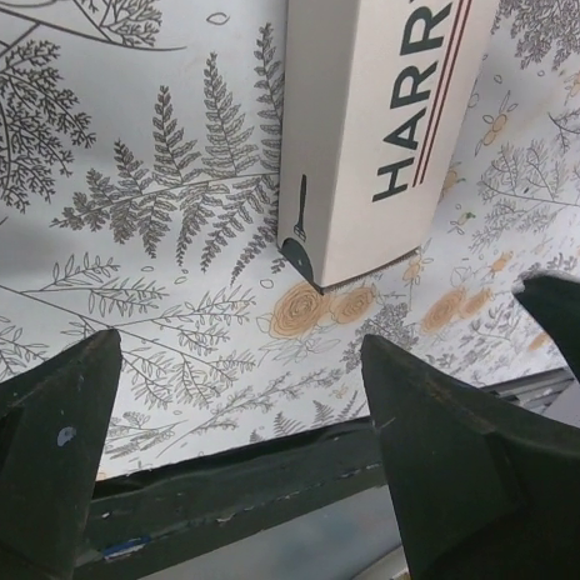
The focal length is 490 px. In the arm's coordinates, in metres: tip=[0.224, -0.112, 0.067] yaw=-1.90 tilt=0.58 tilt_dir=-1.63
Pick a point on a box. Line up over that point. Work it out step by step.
Box: at (383, 61)
Spot straight below the gripper: (164, 251)
Error right in the image ≈ 0.057 m
Error up in the image ≈ 0.069 m
Image right, in the arm's axes = (cos(yaw), sin(yaw)) = (cos(-1.90), sin(-1.90)) = (-0.323, -0.946)
Image up, in the arm's axes = (-sin(yaw), cos(yaw)) = (0.946, -0.323)
Move = error right × image right + error up × image up = 0.057 × (-0.323, -0.946) + 0.069 × (0.946, -0.323) = (0.047, -0.076) m
Target = tip + move = (0.224, -0.112) + (0.047, -0.076) = (0.271, -0.188) m
Distance to move = √(0.047² + (-0.076)²) = 0.089 m
Lined up before moving (within 0.02 m)? 0.089 ≥ 0.02, so no
